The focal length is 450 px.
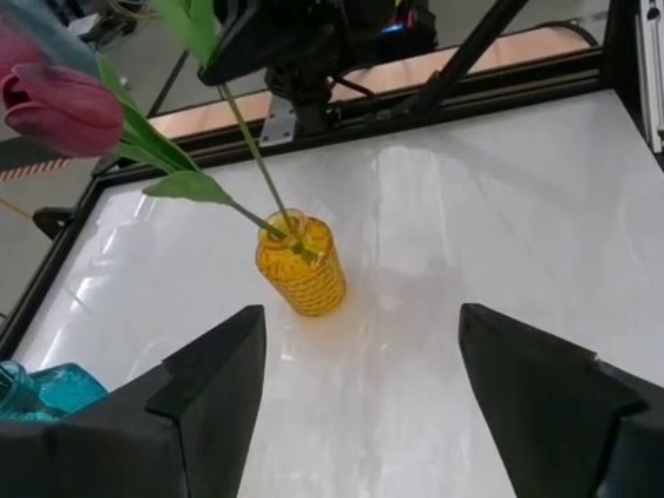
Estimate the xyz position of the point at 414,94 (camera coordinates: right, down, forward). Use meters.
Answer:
(0.107, -0.201, 0.588)

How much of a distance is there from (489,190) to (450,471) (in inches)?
11.38

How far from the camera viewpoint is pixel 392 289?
43.9cm

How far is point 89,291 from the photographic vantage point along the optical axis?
1.851 feet

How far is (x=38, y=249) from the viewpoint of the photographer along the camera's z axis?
2270mm

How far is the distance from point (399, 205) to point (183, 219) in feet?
0.97

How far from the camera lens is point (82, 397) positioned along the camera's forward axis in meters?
0.37

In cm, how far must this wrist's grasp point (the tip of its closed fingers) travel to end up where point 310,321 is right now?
33.7

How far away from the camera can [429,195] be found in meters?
0.51

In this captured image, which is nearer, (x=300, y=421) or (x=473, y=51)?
(x=300, y=421)

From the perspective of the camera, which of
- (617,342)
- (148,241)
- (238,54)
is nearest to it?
(238,54)

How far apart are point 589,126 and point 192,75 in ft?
9.89

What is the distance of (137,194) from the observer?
676 millimetres

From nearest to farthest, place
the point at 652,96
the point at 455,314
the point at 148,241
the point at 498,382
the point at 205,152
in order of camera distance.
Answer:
the point at 498,382
the point at 455,314
the point at 652,96
the point at 148,241
the point at 205,152

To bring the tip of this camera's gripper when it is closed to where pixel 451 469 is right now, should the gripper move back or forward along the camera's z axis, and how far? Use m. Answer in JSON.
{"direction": "forward", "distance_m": 0.214}

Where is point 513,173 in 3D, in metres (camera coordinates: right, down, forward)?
(0.197, -0.082, 0.491)

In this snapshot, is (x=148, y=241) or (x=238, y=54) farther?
(x=148, y=241)

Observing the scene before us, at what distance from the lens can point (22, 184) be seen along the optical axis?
9.137ft

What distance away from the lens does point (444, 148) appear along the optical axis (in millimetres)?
550

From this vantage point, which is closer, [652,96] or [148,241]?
[652,96]

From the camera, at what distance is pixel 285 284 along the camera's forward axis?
39.1 centimetres

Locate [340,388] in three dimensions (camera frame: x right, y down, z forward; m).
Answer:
(0.008, 0.121, 0.388)

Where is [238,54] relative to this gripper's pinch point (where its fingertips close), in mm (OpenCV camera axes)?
(-70, -152, 192)

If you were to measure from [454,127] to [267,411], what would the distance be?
40.5cm

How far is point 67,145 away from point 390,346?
301 millimetres

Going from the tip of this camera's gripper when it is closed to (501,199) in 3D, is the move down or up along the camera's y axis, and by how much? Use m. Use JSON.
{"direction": "up", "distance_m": 0.071}

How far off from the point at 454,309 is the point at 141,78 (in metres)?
3.55
